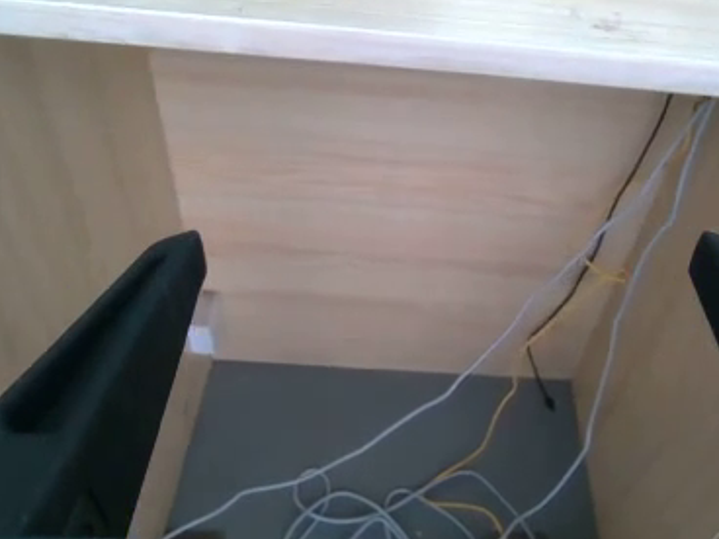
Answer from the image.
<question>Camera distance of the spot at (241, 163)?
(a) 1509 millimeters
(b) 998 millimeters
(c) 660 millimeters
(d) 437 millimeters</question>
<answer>b</answer>
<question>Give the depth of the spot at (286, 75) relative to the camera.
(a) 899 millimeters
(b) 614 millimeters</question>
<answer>a</answer>
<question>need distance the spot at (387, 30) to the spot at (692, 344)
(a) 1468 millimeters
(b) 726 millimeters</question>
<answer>b</answer>
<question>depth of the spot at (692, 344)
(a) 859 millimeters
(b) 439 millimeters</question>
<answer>a</answer>
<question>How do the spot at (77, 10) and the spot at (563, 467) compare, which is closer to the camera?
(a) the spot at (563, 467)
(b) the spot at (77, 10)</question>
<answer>b</answer>
